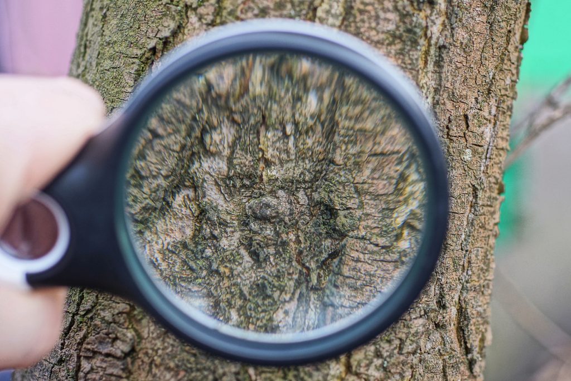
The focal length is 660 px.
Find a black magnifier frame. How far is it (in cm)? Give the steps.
Location: (109, 216)
Opposite edges: (26, 277), (437, 140)
Size in the image = √((437 - 26)² + (277 - 140)²) = 433 px
True size ≈ 10.4 cm
Distance from the camera = focal length · true size / size in the image = 660 · 10.4 / 433 = 15.9 cm
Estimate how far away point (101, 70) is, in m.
0.194
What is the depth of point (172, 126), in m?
0.163
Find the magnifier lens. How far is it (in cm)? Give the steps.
Location: (276, 194)
Opposite edges: (127, 175), (422, 212)
Size in the image = √((422 - 127)² + (212 - 175)²) = 297 px
True size ≈ 7.6 cm
Distance from the camera = focal length · true size / size in the image = 660 · 7.6 / 297 = 16.9 cm
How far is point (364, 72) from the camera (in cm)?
15.1
